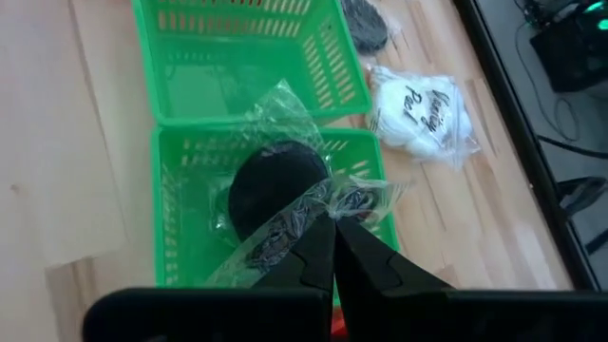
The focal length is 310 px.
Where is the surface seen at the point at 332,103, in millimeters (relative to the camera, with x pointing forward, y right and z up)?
(263, 24, 59)

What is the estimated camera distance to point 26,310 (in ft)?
0.553

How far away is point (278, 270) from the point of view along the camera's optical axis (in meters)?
0.066

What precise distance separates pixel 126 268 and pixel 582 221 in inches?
19.42

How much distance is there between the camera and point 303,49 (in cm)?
28.5

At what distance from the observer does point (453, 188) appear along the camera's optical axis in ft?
1.098

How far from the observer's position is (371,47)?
0.321 m

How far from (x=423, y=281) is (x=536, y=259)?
40.1 cm

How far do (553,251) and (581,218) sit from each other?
53mm

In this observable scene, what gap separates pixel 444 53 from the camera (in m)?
0.390

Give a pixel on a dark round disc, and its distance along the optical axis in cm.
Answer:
[275,185], 18.9 cm

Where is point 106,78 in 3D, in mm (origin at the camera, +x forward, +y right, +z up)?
(216, -139, 66)

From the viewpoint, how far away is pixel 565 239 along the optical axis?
379 mm

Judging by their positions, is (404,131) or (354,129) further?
(404,131)

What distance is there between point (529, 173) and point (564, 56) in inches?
100.82

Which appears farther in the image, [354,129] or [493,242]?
[493,242]

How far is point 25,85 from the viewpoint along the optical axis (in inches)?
7.66

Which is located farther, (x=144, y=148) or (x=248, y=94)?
(x=248, y=94)
